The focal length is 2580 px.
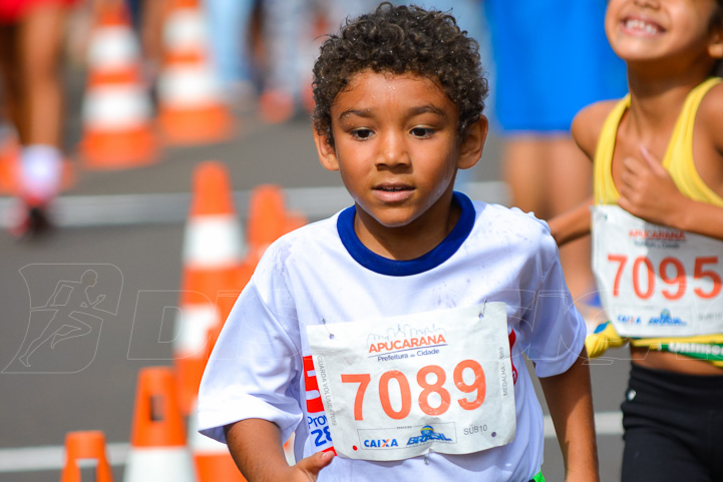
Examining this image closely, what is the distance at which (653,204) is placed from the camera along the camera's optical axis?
5.73 meters

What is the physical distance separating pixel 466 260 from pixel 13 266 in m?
10.3

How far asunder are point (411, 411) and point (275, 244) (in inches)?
17.8

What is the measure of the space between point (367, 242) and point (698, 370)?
5.13 ft

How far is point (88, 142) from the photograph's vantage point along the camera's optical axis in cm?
2043

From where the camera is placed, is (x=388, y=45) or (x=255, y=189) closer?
(x=388, y=45)

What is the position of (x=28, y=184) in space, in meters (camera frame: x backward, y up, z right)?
(-15.54, 0.34, -2.00)

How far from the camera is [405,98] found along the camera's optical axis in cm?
464

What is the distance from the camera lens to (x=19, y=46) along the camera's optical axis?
53.2 ft

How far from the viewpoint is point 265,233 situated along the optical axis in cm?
1008

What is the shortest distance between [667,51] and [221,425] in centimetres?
195

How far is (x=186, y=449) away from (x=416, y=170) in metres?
2.61

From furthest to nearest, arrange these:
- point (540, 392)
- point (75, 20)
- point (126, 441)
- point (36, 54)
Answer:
1. point (75, 20)
2. point (36, 54)
3. point (126, 441)
4. point (540, 392)

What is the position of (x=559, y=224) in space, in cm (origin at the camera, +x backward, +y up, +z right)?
(-649, 4, 50)

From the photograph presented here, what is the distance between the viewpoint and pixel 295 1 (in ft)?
72.6

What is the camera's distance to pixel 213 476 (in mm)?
7721

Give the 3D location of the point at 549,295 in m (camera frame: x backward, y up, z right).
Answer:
(-5.04, -0.11, 0.37)

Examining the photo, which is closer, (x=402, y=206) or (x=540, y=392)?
(x=402, y=206)

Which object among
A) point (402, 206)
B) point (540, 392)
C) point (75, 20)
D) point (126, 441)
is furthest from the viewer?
point (75, 20)

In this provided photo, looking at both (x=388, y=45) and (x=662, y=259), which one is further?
(x=662, y=259)

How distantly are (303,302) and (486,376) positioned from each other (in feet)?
1.22

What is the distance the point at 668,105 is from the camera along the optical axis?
21.0 ft

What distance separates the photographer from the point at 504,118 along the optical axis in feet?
39.2
